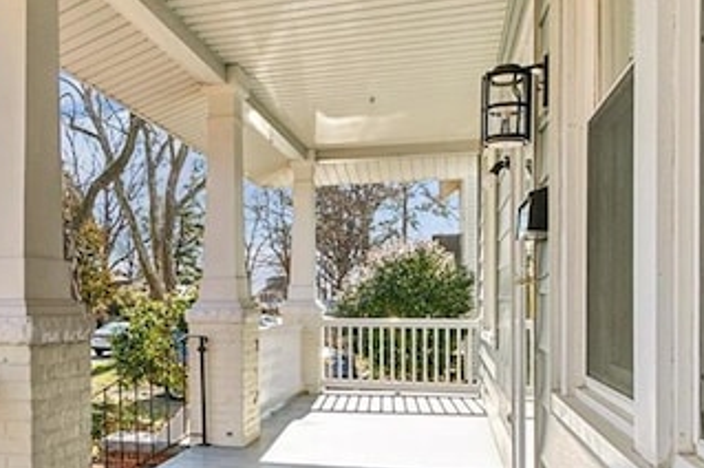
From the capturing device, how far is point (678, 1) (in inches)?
55.8

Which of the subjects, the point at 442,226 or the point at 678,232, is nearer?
the point at 678,232

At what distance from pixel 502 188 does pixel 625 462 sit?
4.25 meters

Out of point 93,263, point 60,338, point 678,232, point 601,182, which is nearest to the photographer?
point 678,232

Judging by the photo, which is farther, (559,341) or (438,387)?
(438,387)

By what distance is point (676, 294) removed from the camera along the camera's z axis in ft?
4.36

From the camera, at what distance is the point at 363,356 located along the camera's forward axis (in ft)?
30.4

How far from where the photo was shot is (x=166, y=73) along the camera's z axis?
5537mm

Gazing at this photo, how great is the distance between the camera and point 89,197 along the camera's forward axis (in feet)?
37.8

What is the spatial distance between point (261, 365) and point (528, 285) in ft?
11.8

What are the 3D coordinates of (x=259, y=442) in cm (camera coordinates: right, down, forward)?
(-80, 179, 570)

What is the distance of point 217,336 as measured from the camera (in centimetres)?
559

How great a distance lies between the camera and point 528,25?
3951 mm

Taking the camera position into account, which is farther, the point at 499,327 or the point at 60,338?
the point at 499,327

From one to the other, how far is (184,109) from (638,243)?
214 inches

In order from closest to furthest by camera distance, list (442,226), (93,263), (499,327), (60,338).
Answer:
(60,338), (499,327), (93,263), (442,226)

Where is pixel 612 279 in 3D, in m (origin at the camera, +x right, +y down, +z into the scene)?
(0.71, 0.14, 2.09)

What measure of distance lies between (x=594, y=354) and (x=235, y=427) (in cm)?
388

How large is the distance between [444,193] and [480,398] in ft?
16.0

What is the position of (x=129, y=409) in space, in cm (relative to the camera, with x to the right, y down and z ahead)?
(-281, 222, 816)

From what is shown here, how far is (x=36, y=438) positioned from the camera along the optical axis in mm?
2649

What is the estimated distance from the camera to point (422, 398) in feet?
27.1

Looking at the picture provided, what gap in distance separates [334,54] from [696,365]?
4453 millimetres
